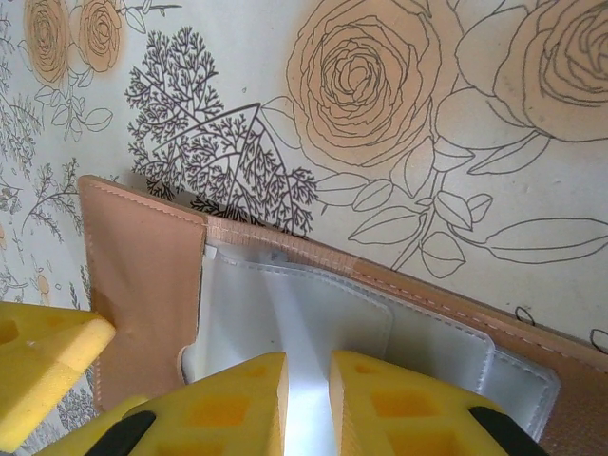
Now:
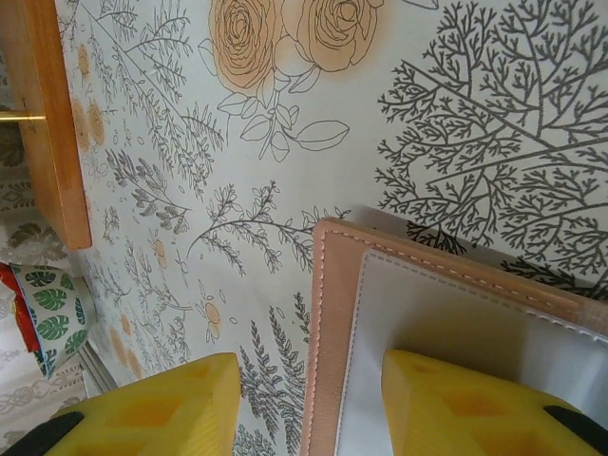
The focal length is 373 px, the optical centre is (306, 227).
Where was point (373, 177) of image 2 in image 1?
[127, 149]
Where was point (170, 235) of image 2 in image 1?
[8, 215]
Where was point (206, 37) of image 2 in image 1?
[23, 38]
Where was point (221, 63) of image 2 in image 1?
[34, 61]
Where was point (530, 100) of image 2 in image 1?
[188, 93]
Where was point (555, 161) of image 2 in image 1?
[202, 131]
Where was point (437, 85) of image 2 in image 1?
[150, 83]
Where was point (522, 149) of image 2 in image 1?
[189, 125]
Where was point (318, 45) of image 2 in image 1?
[91, 52]
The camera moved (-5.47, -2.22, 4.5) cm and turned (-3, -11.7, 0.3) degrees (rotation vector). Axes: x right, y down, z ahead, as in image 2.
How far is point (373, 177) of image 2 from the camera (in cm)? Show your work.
Same point in image 1: (127, 149)
Lens distortion: small
Without the rotation = (127, 149) rotated by (3, 11.7, -0.3) degrees = (212, 135)
Shift in x = 212 − 373 = -161 px
Pixels from centre = 212 − 306 = -94 px
Depth = (focal length × move right − pixels from centre × move ahead) / shift = (373 × (-5.47) − (-94) × 4.5) / (-161) = (-2040.31 − (-423)) / (-161) = -1617.31 / (-161) = 10.0 cm
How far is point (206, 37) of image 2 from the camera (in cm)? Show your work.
Same point in image 1: (23, 38)
Lens distortion: small
Without the rotation = (23, 38) rotated by (3, 11.7, -0.3) degrees = (122, 39)
Shift in x = 122 − 206 = -84 px
Pixels from centre = 122 − 306 = -184 px
Depth = (focal length × move right − pixels from centre × move ahead) / shift = (373 × (-5.47) − (-184) × 4.5) / (-84) = (-2040.31 − (-828)) / (-84) = -1212.31 / (-84) = 14.4 cm
